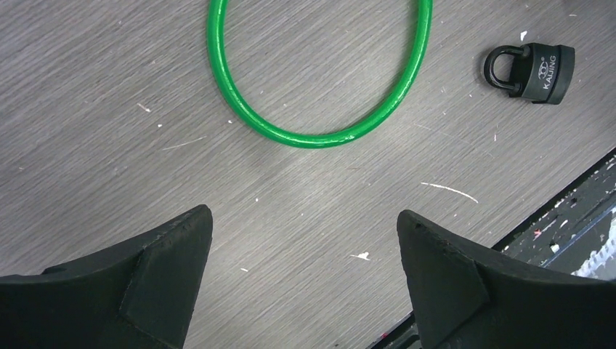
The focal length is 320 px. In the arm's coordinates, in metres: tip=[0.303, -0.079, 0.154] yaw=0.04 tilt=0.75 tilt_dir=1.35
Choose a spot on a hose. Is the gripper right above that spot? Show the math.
Hose: at (296, 139)
Where the gripper would land: (268, 172)
Error right in the picture ≈ 0.023 m
Error up in the picture ≈ 0.029 m
Picture right, in the arm's axes = (cos(yaw), sin(yaw)) = (cos(0.04), sin(0.04)) = (0.999, 0.040)
Picture up, in the arm's axes = (-sin(yaw), cos(yaw)) = (-0.040, 0.999)
Move = error right * picture right + error up * picture up = 0.023 * (0.999, 0.040) + 0.029 * (-0.040, 0.999) = (0.022, 0.030) m
New position = tip + move = (0.303, -0.079) + (0.022, 0.030) = (0.325, -0.049) m
Distance to move = sqrt(0.022^2 + 0.030^2) = 0.037 m
Lined up (within 0.02 m)? 0.037 >= 0.02, so no
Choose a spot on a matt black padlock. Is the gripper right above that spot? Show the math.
Matt black padlock: at (544, 62)
Where the gripper would land: (268, 172)
Error right in the picture ≈ 0.265 m
Error up in the picture ≈ 0.102 m
Picture right, in the arm's axes = (cos(yaw), sin(yaw)) = (cos(0.04), sin(0.04)) = (0.999, 0.040)
Picture up, in the arm's axes = (-sin(yaw), cos(yaw)) = (-0.040, 0.999)
Move = error right * picture right + error up * picture up = 0.265 * (0.999, 0.040) + 0.102 * (-0.040, 0.999) = (0.261, 0.112) m
New position = tip + move = (0.303, -0.079) + (0.261, 0.112) = (0.564, 0.033) m
Distance to move = sqrt(0.261^2 + 0.112^2) = 0.284 m
Lined up (within 0.02 m)? 0.284 >= 0.02, so no
